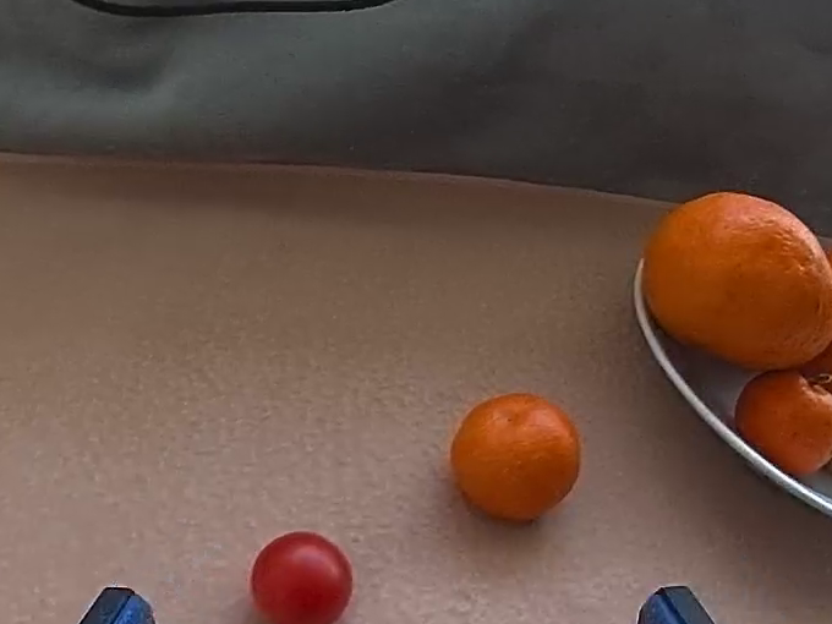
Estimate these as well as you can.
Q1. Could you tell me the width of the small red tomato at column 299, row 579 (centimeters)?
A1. 2.4

